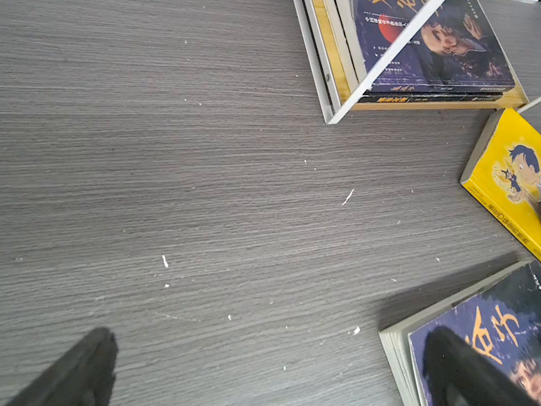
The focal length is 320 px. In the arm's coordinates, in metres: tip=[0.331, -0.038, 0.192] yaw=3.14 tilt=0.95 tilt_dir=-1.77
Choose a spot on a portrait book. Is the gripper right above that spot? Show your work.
Portrait book: pixel (508, 315)
Going straight down, the gripper lands at: (203, 341)
Error right in the picture ~ 0.293 m
Error up in the picture ~ 0.018 m
Picture right, in the arm's axes = (cos(yaw), sin(yaw)) = (cos(3.14), sin(3.14)) = (-1.000, 0.002)
Picture up, in the arm's axes = (-sin(yaw), cos(yaw)) = (-0.002, -1.000)
Move = error right * picture right + error up * picture up = 0.293 * (-1.000, 0.002) + 0.018 * (-0.002, -1.000) = (-0.293, -0.017) m
Goal = tip + move = (0.331, -0.038) + (-0.293, -0.017) = (0.038, -0.055) m
Distance to move = sqrt((-0.293)**2 + (-0.017)**2) = 0.293 m
Lined up (within 0.02 m)? 0.293 >= 0.02, so no
